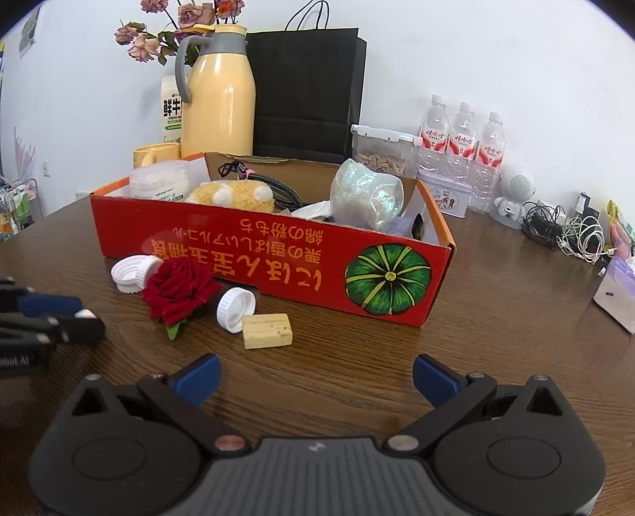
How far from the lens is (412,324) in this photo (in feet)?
0.710

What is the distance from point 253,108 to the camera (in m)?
0.460

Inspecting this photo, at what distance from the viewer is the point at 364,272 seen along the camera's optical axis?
200mm

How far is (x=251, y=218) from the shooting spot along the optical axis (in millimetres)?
194

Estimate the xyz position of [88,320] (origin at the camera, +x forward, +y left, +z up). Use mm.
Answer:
(151, 152, -22)

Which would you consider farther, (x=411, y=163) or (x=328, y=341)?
(x=411, y=163)

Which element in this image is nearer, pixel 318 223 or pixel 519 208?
pixel 318 223

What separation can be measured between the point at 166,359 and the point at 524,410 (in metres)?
0.186

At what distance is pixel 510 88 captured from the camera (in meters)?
0.422

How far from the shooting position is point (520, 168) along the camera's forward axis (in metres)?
0.473

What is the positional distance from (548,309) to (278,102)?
57.9cm

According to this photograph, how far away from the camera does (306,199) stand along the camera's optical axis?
410 mm

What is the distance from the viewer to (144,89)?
0.651 metres

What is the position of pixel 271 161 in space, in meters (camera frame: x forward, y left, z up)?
(0.389, 0.066, 0.177)

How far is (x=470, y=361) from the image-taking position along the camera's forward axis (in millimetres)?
192

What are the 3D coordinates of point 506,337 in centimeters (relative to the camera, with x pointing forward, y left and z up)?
(21.7, -16.3, -4.4)

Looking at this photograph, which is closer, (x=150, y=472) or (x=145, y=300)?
(x=150, y=472)

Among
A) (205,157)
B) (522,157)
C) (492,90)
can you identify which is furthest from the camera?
(522,157)

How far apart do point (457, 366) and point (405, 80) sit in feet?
1.940

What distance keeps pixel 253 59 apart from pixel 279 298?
0.552 meters

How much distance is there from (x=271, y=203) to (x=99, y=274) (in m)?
0.197

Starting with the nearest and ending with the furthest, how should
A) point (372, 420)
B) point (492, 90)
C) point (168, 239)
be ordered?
point (372, 420) → point (168, 239) → point (492, 90)

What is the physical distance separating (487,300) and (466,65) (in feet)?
1.737
